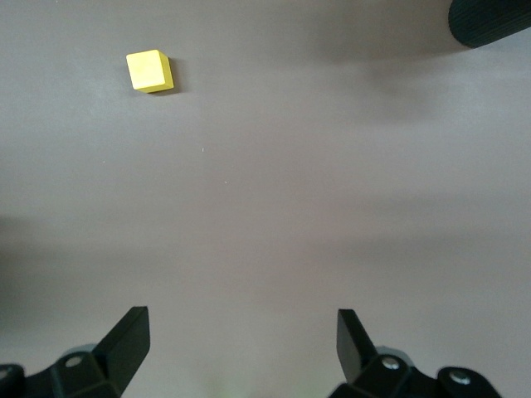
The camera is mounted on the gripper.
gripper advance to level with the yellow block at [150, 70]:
0.33 m
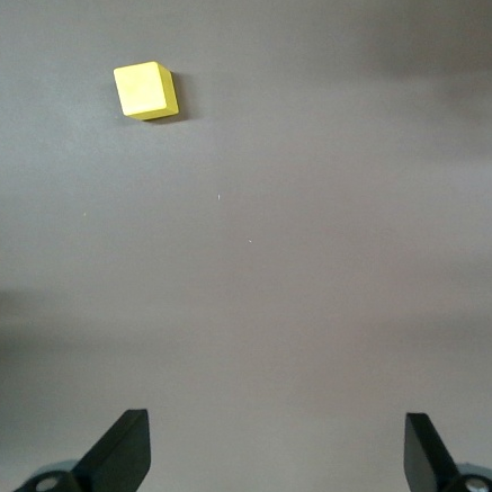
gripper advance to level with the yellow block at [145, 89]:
0.33 m
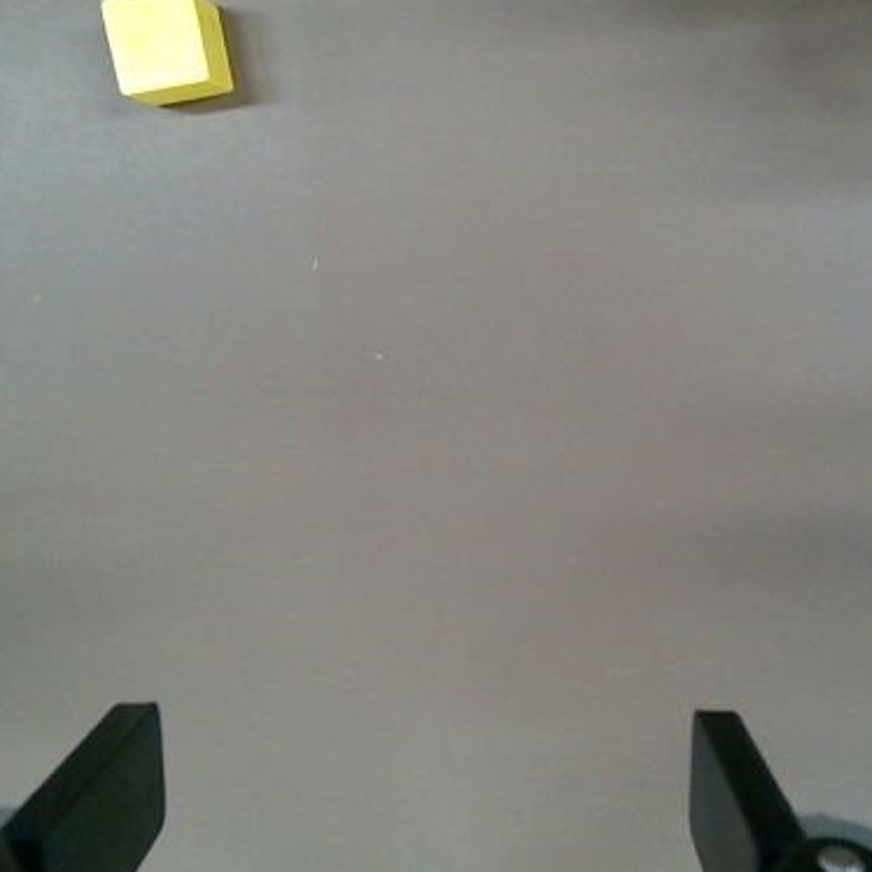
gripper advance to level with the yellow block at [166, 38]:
0.34 m
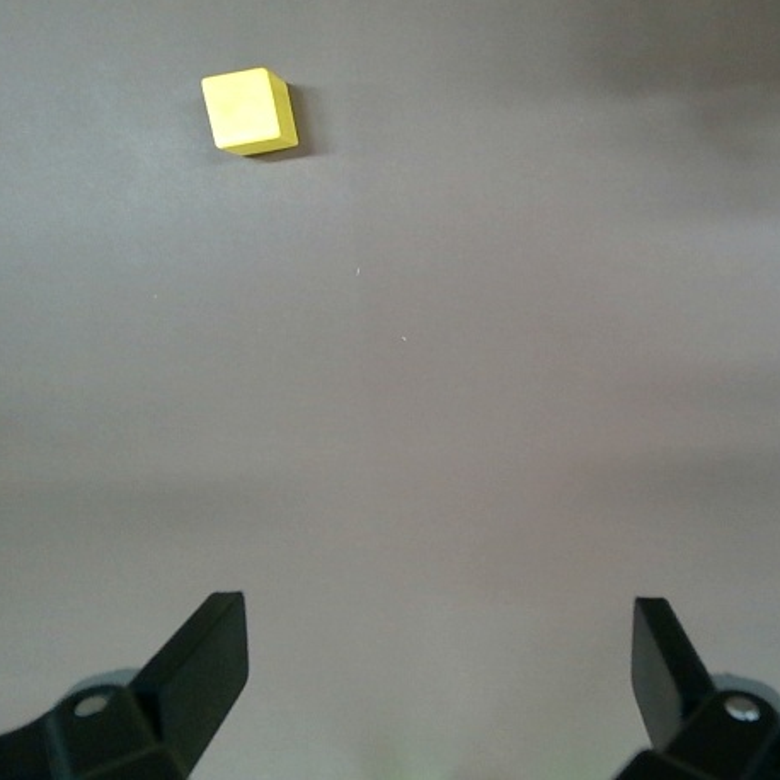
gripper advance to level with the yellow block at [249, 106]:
0.34 m
